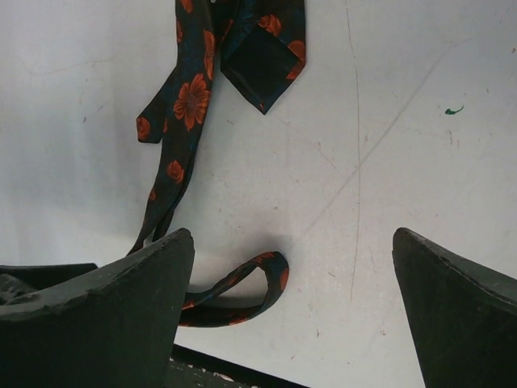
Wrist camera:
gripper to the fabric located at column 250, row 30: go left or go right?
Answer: left
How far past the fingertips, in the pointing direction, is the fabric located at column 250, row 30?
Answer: 21.5 cm
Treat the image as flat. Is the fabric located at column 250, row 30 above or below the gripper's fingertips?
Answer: above
